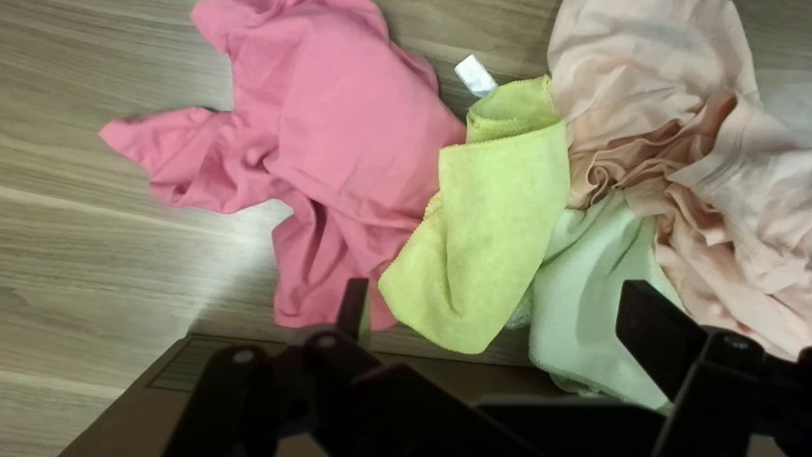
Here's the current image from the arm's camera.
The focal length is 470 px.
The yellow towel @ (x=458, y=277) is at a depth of 33cm.
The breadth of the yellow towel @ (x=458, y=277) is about 8cm.
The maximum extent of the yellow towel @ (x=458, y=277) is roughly 21cm.
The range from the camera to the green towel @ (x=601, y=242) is 33cm.
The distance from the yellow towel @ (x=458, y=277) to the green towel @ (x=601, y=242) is 11cm.
